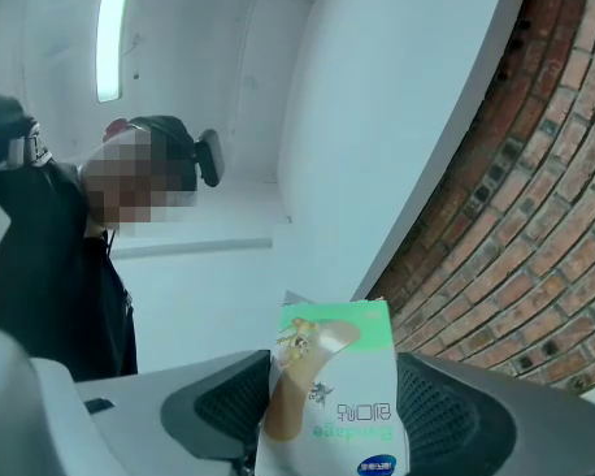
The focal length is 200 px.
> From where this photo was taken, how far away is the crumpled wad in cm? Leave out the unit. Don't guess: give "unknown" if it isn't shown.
unknown
